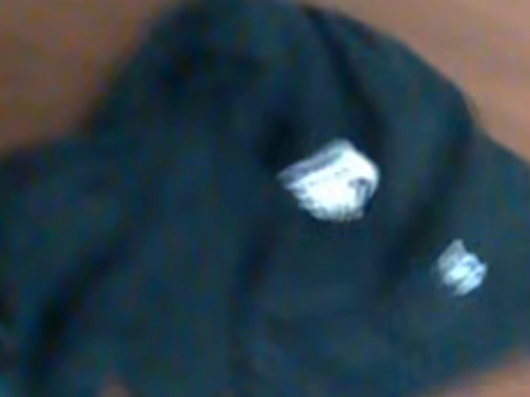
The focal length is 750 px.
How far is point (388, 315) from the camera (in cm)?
31.2
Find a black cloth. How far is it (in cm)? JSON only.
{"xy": [276, 253], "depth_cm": 31.9}
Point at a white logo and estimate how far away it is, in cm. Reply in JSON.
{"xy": [460, 265], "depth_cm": 31.8}
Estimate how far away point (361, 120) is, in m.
0.333
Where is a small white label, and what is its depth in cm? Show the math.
Position in the image: (331, 180)
Edge pixels: (306, 209), (361, 154)
Size in the image = √((361 − 306)² + (209 − 154)²) = 78 px
Actual size ≈ 3.4 cm
Depth = focal length × actual size ÷ size in the image = 750 × 3.4 ÷ 78 = 32.7 cm
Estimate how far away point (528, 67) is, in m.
0.381
